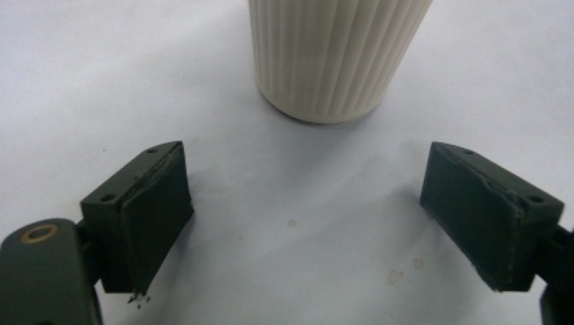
how far away is the spot at (450, 153) from the camera in this shot
(Unit: cm)
Answer: Approximately 8.1 cm
Depth of the spot at (4, 164) from the viewer? (Unit: cm)
Answer: Approximately 10.7 cm
Looking at this photo, is the spot at (347, 50) or the spot at (80, 60) farther from where the picture was taken?
Answer: The spot at (80, 60)
Depth reading at the spot at (221, 149)? (Unit: cm)
Answer: Approximately 11.2 cm
